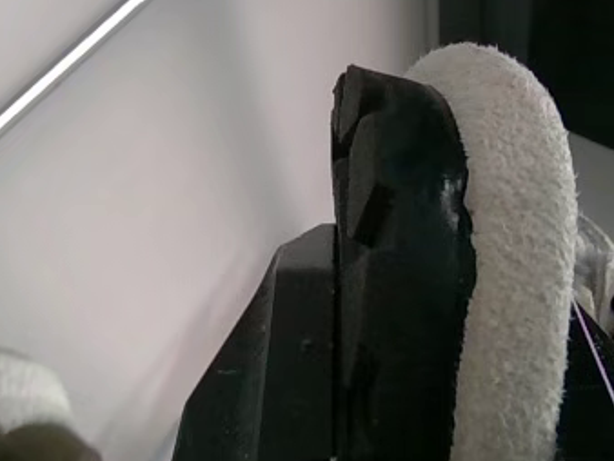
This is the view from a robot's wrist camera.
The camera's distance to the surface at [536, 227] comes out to 0.06 metres.
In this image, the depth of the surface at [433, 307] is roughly 0.06 metres.
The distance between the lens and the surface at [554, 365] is 0.06 metres.
